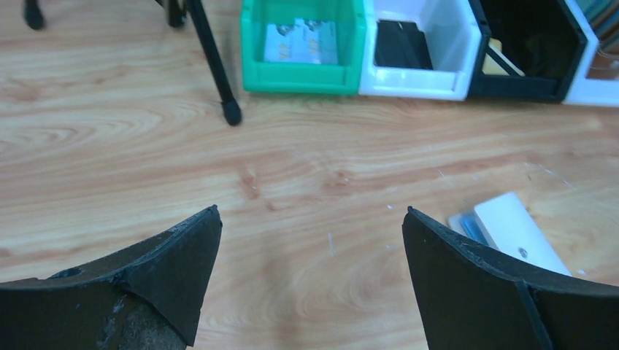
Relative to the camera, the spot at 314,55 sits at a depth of 38 centimetres.
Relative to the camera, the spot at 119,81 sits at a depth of 35 centimetres.
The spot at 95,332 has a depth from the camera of 6 centimetres.
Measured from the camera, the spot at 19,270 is 26 centimetres away.
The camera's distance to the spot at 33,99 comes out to 33 centimetres.
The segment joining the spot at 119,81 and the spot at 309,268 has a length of 29 centimetres.
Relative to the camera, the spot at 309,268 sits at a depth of 28 centimetres.
